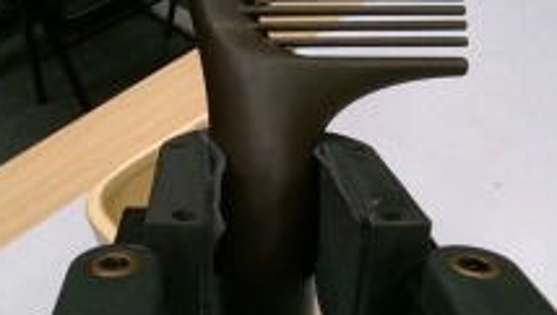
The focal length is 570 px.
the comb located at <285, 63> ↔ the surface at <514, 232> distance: 9.9 inches
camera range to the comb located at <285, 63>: 3.8 inches
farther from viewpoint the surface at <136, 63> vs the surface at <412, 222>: the surface at <136, 63>
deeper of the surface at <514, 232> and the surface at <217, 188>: the surface at <514, 232>
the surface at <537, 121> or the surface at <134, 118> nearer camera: the surface at <537, 121>
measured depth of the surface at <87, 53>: 65.4 inches
